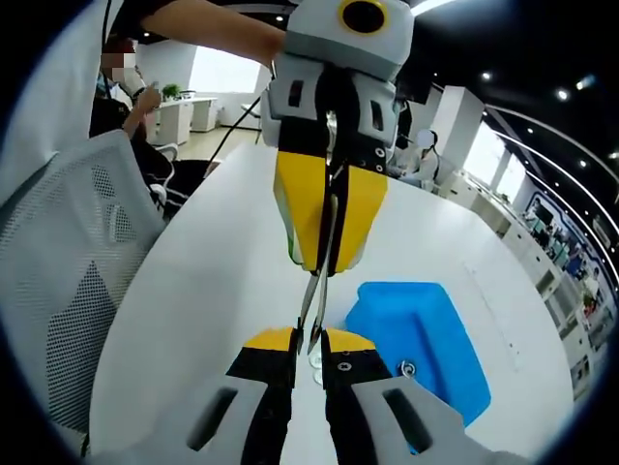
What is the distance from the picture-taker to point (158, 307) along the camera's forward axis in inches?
6.03

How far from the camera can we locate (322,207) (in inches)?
3.23

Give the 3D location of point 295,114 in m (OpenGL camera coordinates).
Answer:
(-0.008, 0.059, -0.086)

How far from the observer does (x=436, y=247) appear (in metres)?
0.39

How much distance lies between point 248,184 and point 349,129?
0.34 meters

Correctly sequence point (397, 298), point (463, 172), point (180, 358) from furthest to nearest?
point (463, 172) → point (397, 298) → point (180, 358)

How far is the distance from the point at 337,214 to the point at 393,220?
0.38 metres

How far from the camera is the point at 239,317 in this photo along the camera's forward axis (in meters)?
0.18

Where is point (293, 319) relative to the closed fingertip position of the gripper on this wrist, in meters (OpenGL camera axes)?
(-0.022, -0.020, -0.068)

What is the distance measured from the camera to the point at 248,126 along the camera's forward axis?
12.235 ft

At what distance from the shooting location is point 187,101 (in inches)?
89.01

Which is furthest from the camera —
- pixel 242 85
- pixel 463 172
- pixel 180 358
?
pixel 242 85

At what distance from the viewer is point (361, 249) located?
8.7 centimetres

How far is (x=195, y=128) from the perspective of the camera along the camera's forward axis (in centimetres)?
313.7

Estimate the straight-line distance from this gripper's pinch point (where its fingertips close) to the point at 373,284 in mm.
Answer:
82

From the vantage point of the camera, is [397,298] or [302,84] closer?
[302,84]

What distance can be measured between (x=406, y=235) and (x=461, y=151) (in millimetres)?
4329

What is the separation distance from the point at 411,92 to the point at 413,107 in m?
2.75

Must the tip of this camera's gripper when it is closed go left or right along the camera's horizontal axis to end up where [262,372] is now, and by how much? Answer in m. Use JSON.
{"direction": "left", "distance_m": 0.022}

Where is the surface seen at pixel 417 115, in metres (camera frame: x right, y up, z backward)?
(2.248, 2.574, -3.352)

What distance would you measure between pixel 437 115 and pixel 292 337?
4807mm

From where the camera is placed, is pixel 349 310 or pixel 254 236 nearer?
pixel 349 310

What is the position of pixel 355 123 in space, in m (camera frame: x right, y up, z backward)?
(0.023, 0.060, -0.095)

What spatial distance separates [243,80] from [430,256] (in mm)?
4546

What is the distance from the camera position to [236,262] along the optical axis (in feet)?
0.76

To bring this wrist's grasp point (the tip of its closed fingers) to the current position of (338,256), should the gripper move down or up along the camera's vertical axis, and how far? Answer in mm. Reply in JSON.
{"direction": "up", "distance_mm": 54}

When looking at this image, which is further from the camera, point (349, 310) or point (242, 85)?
point (242, 85)
